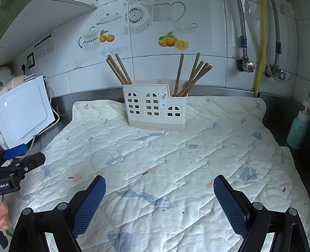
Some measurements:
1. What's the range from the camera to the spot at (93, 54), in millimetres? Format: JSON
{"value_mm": 484}
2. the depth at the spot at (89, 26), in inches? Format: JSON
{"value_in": 16.7}
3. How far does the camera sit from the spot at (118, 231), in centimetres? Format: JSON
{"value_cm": 17.4}
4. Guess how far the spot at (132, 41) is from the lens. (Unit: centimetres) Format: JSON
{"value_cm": 43.9}
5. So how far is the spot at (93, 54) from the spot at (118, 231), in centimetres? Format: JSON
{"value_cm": 57.8}
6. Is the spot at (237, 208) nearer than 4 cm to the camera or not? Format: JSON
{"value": false}
